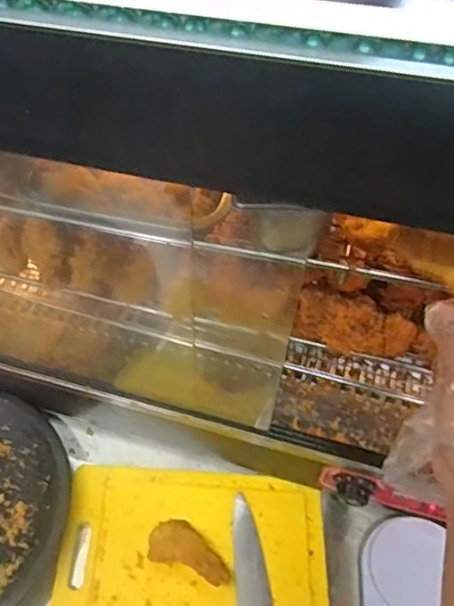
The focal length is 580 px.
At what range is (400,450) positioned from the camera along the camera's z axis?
17.20 inches

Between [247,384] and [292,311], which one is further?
[247,384]

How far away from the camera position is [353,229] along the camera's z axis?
57.0 cm

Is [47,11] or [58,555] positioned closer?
[47,11]

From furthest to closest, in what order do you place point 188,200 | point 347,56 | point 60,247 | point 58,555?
point 58,555
point 60,247
point 188,200
point 347,56

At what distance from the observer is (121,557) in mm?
750

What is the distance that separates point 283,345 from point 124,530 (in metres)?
0.332

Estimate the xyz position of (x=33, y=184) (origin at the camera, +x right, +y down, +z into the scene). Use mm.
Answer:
(-197, -120, 574)

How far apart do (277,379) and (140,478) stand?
240 millimetres

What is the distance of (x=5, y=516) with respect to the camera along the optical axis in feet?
2.503

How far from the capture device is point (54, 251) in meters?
0.648

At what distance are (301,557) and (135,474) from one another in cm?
24.7

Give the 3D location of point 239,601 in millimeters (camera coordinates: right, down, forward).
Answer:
(14, 373, 739)

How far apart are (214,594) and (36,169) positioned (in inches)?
21.56

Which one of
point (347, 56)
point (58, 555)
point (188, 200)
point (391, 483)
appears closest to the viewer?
point (347, 56)

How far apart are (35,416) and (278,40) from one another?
2.180ft

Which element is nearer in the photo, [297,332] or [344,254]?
[344,254]

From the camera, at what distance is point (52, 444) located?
2.674 feet

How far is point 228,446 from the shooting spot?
837mm

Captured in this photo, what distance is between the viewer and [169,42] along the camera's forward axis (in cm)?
36.0

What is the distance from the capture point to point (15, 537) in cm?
74.4

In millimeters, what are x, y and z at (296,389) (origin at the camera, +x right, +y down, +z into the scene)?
(95, 120, 818)

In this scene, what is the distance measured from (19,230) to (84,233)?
11.6 cm
